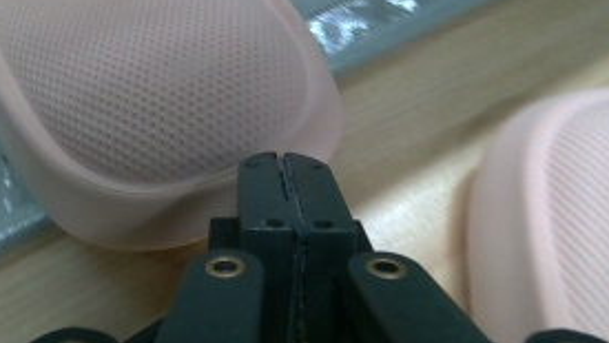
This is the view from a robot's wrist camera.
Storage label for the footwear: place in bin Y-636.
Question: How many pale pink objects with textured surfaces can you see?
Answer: Two

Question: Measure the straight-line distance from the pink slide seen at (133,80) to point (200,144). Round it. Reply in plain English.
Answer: Estimated: 1 inch.

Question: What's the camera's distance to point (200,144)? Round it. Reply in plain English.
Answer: Around 4 inches.

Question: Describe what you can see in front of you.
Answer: Pale pink, rounded objects with textured surfaces, which look like slide sandals, lie on a light wood-grain surface. Shiny clear plastic is partly visible behind the one on the left. Your dark gripper jaws reach up from the bottom of the view and appear closed.

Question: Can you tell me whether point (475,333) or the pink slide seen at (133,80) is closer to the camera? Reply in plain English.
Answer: The closer one is point (475,333).

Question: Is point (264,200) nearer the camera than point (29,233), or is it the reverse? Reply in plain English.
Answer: point (264,200)

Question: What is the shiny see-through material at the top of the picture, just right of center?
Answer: Clear plastic, like packaging

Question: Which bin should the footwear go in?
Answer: The footwear should go in bin Y-636.

